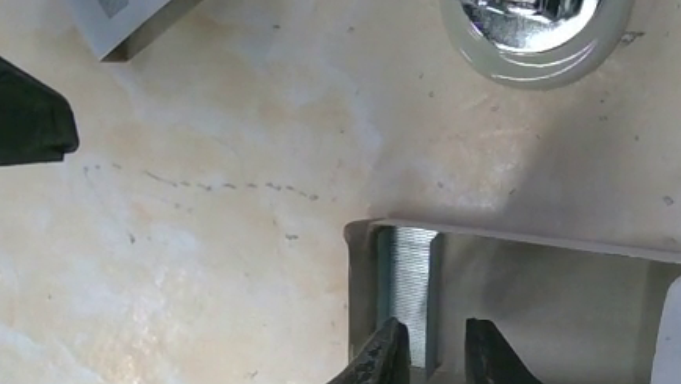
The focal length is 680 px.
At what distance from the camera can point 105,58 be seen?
0.172 m

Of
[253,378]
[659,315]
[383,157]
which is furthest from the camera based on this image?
[253,378]

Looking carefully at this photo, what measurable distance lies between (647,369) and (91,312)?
5.96 inches

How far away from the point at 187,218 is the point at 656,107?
0.384ft

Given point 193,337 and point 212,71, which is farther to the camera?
point 193,337

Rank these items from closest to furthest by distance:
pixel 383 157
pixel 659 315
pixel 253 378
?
pixel 659 315 → pixel 383 157 → pixel 253 378

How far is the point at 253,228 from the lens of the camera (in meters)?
0.174

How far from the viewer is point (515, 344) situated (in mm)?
148

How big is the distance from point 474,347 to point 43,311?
14.1 cm

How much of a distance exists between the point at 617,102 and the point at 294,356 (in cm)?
10.2

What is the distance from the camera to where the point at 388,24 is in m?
0.148

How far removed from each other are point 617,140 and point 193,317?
119 millimetres

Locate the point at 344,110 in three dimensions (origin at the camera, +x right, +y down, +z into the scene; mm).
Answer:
(1, -18, 156)

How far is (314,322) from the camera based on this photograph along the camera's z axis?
0.172m

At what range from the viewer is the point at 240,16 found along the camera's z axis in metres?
0.163

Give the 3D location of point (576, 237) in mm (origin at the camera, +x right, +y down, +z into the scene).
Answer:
(50, 10, 139)

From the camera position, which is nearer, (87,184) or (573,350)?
(573,350)

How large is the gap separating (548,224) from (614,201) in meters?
0.015

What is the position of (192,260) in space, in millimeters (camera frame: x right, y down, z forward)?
(-38, 18, 185)

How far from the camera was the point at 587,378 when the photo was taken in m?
0.143

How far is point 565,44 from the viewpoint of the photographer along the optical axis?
0.130 metres

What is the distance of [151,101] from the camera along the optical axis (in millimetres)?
179

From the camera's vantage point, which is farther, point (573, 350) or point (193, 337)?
point (193, 337)
